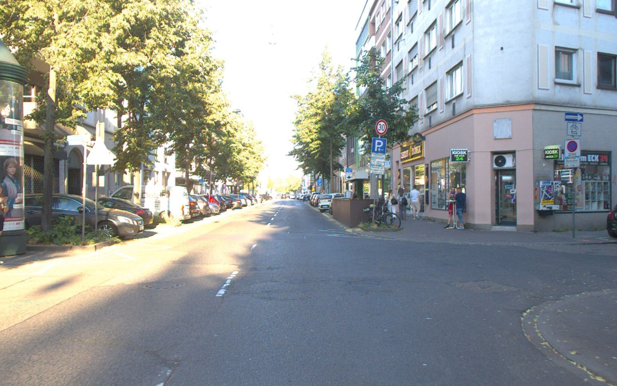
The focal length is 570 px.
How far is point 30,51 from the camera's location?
1888cm

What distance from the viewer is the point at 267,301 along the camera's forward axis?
825 centimetres

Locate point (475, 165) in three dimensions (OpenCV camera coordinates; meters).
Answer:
(6.46, -1.02, 22.10)

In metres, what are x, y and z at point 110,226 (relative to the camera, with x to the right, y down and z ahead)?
(-6.39, 1.02, 18.33)

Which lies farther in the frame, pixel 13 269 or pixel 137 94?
pixel 137 94

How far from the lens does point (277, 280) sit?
402 inches

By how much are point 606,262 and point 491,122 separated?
964cm

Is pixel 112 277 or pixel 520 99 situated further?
pixel 520 99

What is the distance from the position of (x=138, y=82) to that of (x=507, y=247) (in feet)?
58.5

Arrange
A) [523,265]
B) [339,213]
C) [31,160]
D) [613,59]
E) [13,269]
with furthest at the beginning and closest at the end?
[339,213]
[31,160]
[613,59]
[523,265]
[13,269]

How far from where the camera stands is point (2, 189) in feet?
40.5

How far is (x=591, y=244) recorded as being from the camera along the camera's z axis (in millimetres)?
18043

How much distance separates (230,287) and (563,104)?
1704 cm

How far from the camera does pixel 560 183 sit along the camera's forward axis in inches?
920

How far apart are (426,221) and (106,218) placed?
16.1 metres

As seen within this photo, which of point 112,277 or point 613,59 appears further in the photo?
point 613,59

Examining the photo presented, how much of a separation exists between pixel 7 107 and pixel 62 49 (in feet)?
7.09

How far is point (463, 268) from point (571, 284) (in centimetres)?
230

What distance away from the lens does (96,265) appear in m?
12.6

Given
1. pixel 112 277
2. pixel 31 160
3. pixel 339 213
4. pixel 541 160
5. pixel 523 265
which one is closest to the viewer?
pixel 112 277

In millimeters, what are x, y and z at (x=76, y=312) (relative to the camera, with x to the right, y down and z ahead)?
(-3026, 1487, 7412)

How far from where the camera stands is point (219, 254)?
1496cm

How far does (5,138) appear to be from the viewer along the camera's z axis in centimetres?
1346
